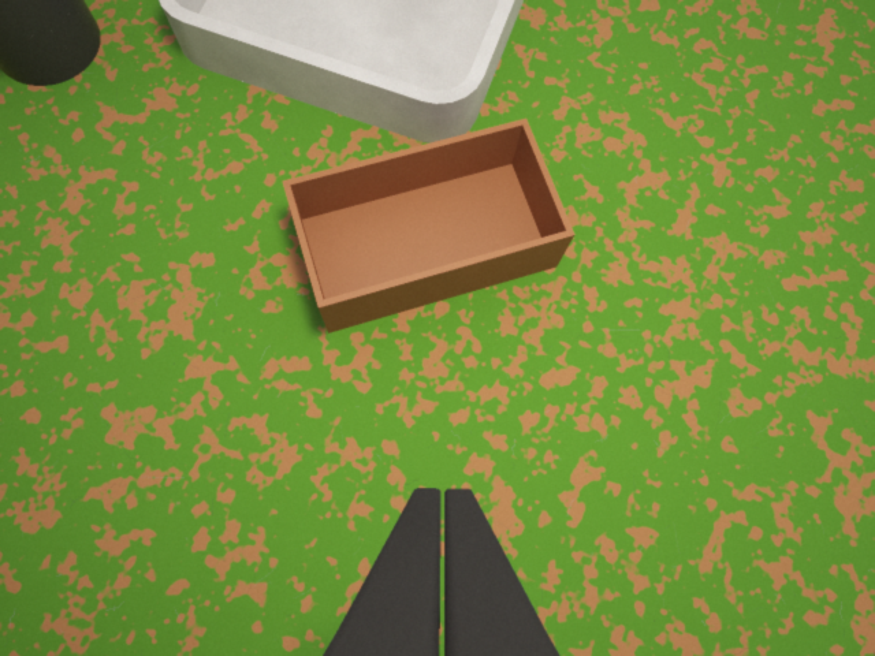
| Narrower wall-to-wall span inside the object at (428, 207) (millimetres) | 58mm |
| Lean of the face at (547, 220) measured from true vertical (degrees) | 0 degrees |
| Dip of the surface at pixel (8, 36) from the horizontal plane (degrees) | 89 degrees |
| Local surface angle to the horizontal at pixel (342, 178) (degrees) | 89 degrees |
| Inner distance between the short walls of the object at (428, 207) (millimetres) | 113mm |
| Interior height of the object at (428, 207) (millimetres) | 35mm |
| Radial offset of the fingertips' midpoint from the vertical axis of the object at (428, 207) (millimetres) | 136mm |
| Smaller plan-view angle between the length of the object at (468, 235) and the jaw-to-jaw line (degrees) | 18 degrees |
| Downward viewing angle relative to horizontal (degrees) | 72 degrees |
